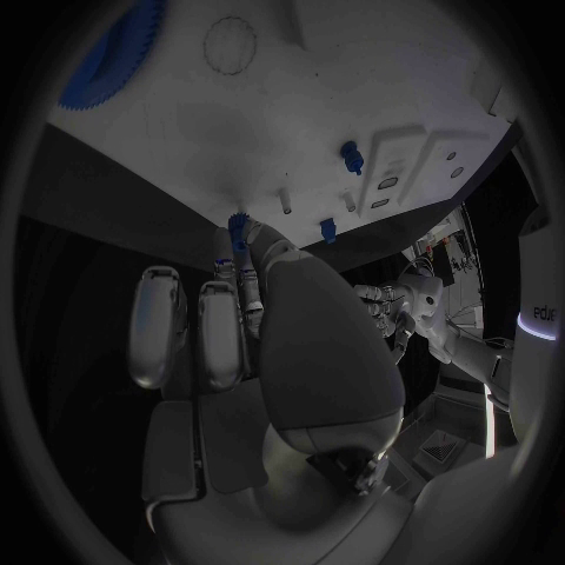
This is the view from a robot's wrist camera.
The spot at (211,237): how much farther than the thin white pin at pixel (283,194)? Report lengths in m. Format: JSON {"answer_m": 0.044}
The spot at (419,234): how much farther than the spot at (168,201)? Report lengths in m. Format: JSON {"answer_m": 0.259}
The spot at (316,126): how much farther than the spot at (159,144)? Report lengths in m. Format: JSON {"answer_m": 0.020}
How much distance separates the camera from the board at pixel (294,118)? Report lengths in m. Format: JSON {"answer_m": 0.077}
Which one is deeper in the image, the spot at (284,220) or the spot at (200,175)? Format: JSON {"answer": "spot at (284,220)"}
